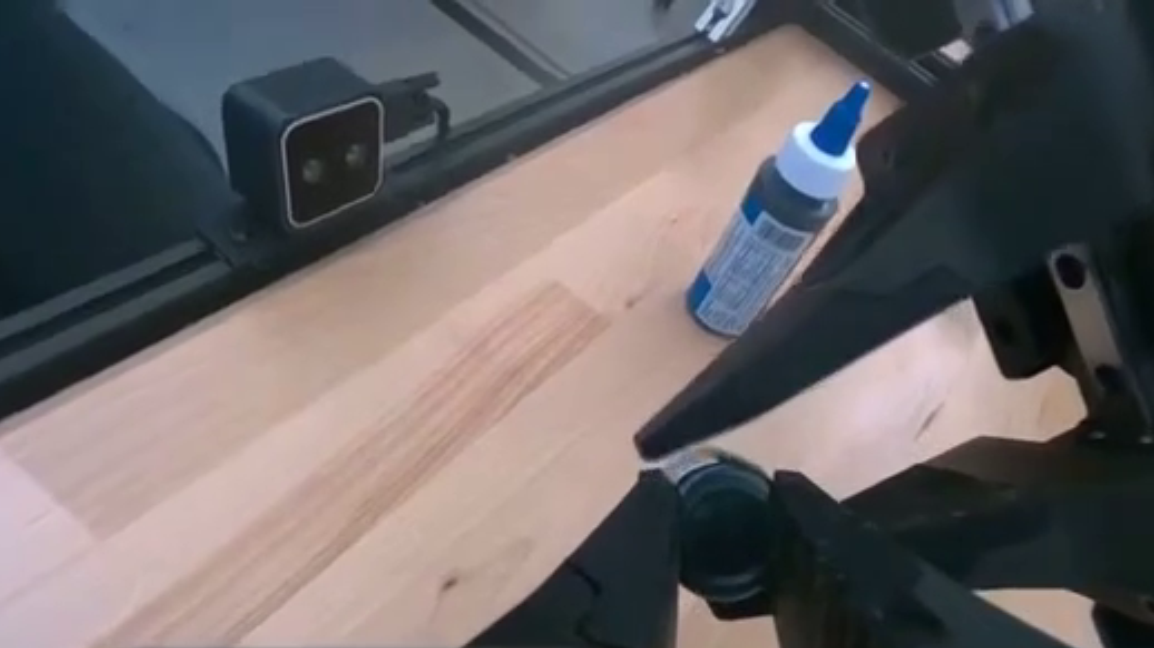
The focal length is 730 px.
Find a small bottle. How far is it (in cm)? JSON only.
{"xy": [796, 190], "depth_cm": 26.7}
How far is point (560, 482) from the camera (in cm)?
25.7
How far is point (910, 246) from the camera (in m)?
0.114
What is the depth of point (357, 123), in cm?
25.6
